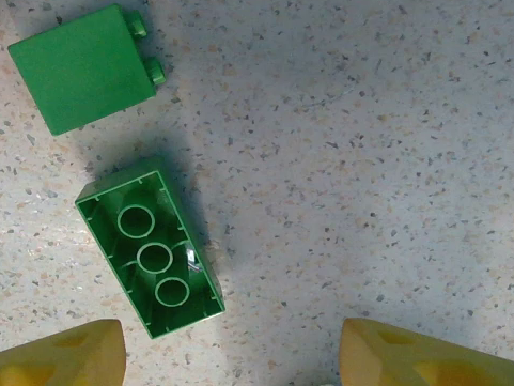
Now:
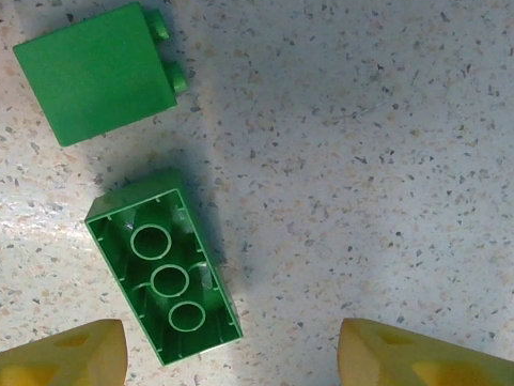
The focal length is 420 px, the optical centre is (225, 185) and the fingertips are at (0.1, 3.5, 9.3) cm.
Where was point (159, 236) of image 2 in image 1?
[143, 216]
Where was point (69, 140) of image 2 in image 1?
[60, 130]
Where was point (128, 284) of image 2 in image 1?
[117, 262]
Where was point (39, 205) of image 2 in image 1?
[35, 193]
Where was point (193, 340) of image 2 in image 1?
[180, 316]
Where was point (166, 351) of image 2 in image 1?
[154, 324]
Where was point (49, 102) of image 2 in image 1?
[41, 95]
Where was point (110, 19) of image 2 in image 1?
[92, 20]
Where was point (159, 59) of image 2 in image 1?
[138, 55]
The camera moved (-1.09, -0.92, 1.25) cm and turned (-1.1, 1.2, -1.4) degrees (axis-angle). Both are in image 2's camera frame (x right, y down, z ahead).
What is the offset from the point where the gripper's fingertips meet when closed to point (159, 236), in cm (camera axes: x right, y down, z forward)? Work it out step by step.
Match in image 1: (143, 216)
Lens distortion: small
With the camera's turn undone = (143, 216) rotated by (1.1, -1.2, 1.4) degrees = (133, 206)
Disparity in y = 206 - 236 = -30 px
Pixels from centre = 206 - 185 = 21 px
Depth = (focal length * move down - pixels from centre * move ahead) / disparity = (420 * (-0.92) - 21 * 1.25) / (-30) = (-386.4 - 26.25) / (-30) = -412.65 / (-30) = 13.8 cm
Right of the camera = (x - centre x) * depth / focal length = (159 - 225) * 13.8 / 420 = -2.2 cm
Down from the camera = (y - centre y) * depth / focal length = (236 - 185) * 13.8 / 420 = 1.7 cm
Offset = (right, down, depth) - fingertips = (-2.2, 1.7, 13.8) - (0.1, 3.5, 9.3) = (-2.3, -1.8, 4.5) cm
Would the fingertips close on that exact spot? no
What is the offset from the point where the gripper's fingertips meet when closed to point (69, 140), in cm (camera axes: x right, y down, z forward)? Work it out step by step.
Match in image 1: (60, 130)
Lens distortion: small
With the camera's turn undone = (60, 130) rotated by (1.1, -1.2, 1.4) degrees = (51, 117)
Disparity in y = 117 - 140 = -23 px
Pixels from centre = 117 - 185 = -68 px
Depth = (focal length * move down - pixels from centre * move ahead) / disparity = (420 * (-0.92) - (-68) * 1.25) / (-23) = (-386.4 - (-85)) / (-23) = -301.4 / (-23) = 13.1 cm
Right of the camera = (x - centre x) * depth / focal length = (69 - 225) * 13.1 / 420 = -4.9 cm
Down from the camera = (y - centre y) * depth / focal length = (140 - 185) * 13.1 / 420 = -1.4 cm
Offset = (right, down, depth) - fingertips = (-4.9, -1.4, 13.1) - (0.1, 3.5, 9.3) = (-5.0, -4.9, 3.8) cm
Would the fingertips close on that exact spot? no
